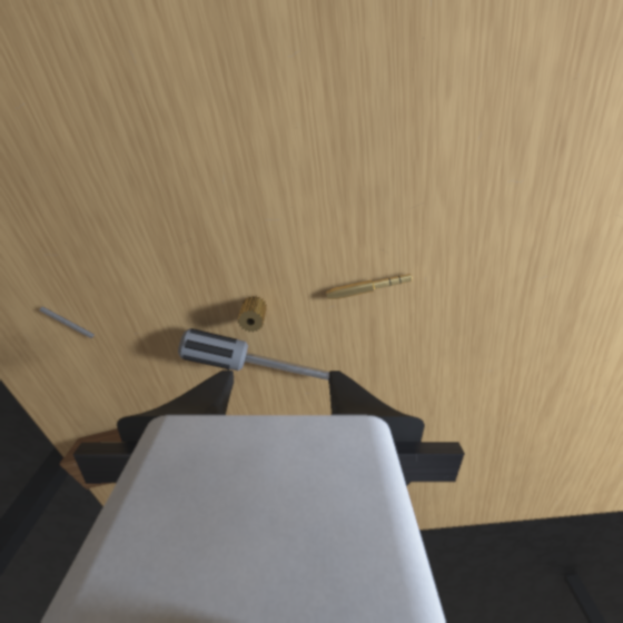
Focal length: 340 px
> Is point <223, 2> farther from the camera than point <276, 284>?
no
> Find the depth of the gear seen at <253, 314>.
around 25cm
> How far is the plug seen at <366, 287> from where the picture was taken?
around 25cm
